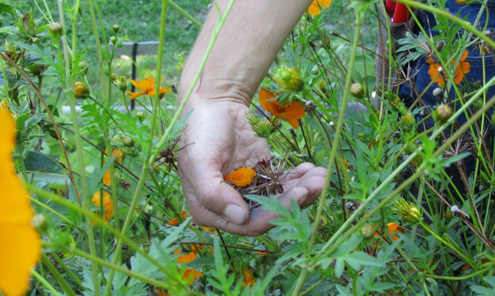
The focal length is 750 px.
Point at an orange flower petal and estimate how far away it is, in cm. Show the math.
Pixel: (241, 176)
Edges: (224, 179), (255, 174)
Size in pixels = √((255 − 224)² + (179 − 174)²) = 31 px
True size ≈ 2.6 cm
Distance = focal length × true size / size in pixels = 750 × 2.6 / 31 = 62.9 cm
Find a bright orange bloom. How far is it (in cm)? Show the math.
Pixel: (146, 88)
Edges: (125, 90), (171, 88)
Size in pixels = √((171 − 125)² + (90 − 88)²) = 46 px
True size ≈ 4.5 cm
Distance = focal length × true size / size in pixels = 750 × 4.5 / 46 = 73.4 cm
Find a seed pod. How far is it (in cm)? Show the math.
Pixel: (288, 79)
Edges: (275, 71), (302, 87)
Size in pixels = √((302 − 275)² + (87 − 71)²) = 31 px
True size ≈ 1.9 cm
Distance = focal length × true size / size in pixels = 750 × 1.9 / 31 = 46.0 cm
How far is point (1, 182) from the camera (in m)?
0.357
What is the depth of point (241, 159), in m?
0.666
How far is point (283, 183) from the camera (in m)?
0.597
